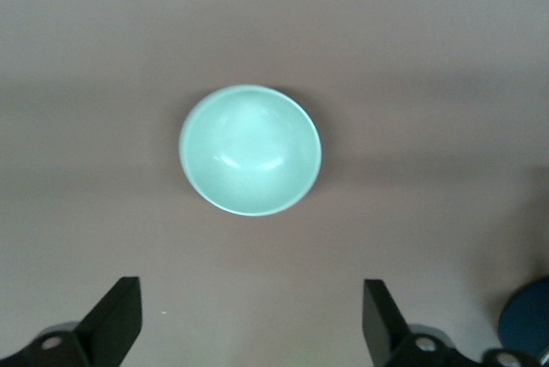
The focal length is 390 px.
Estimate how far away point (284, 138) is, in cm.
42.4
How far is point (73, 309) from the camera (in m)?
0.517
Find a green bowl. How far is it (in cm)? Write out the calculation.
Position in the image: (249, 143)
Opposite edges: (180, 150), (320, 150)
Apparent size = 320 - 180 = 140 px
Real size ≈ 14.3 cm
Depth = focal length * real size / apparent size = 390 * 14.3 / 140 = 39.8 cm
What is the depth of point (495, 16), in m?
0.380
